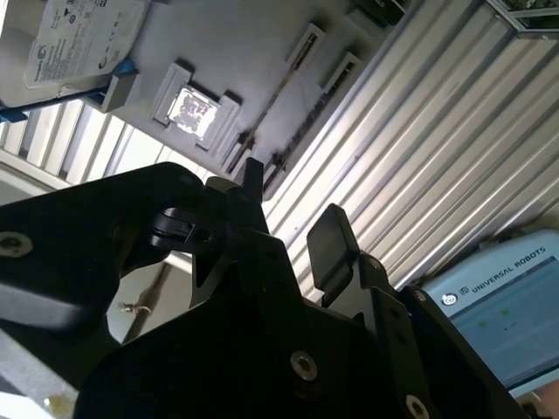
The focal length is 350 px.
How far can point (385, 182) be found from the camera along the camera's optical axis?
345 mm

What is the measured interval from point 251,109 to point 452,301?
29.1 cm

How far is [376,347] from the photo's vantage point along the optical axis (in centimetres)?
7.7

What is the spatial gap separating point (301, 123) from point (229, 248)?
238mm

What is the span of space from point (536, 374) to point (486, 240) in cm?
20.4

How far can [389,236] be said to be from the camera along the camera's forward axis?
373 mm

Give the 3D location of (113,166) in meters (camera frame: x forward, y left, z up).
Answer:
(0.343, 0.166, 0.043)

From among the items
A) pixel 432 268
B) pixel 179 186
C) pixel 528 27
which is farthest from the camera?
pixel 432 268

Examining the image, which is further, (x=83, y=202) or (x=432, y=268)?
(x=432, y=268)

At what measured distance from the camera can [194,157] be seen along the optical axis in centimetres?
32.7

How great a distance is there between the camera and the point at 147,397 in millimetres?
54

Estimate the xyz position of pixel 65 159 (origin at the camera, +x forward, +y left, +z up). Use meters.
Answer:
(0.341, 0.213, 0.050)

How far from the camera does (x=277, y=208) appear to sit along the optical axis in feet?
1.187

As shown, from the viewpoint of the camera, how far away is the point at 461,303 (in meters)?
0.373

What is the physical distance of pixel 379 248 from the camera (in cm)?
38.2

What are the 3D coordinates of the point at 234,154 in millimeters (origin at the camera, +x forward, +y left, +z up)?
(301, 39, 48)

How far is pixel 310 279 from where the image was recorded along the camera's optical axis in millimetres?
404

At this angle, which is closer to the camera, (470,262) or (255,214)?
(255,214)

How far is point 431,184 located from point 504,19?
14.8cm

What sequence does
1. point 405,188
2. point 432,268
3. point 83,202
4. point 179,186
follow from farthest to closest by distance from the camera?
1. point 432,268
2. point 405,188
3. point 179,186
4. point 83,202

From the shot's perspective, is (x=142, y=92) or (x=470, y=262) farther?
(x=470, y=262)

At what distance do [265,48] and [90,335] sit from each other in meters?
0.268

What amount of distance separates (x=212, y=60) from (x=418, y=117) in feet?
0.621
